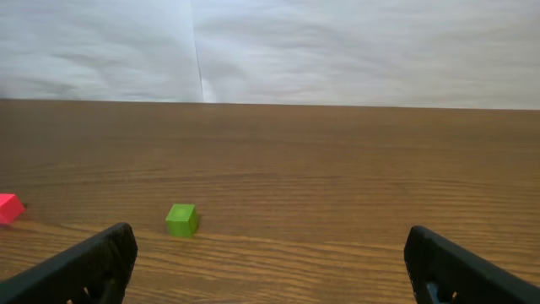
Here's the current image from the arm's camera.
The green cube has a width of 3.5 cm.
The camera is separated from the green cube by 30.7 cm.
